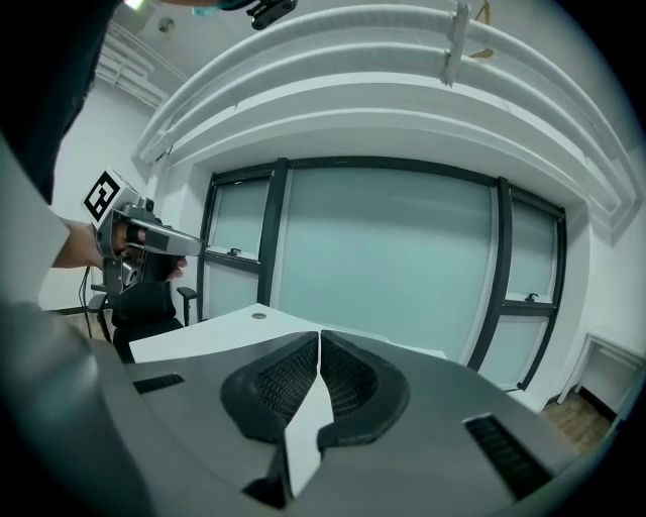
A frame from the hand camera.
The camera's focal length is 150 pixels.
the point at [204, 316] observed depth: 151.2 cm
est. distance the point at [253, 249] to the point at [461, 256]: 166.1 cm
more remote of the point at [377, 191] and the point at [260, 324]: the point at [377, 191]
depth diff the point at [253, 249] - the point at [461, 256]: 45.4 cm
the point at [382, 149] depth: 87.1 cm
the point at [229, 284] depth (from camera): 139.5 cm
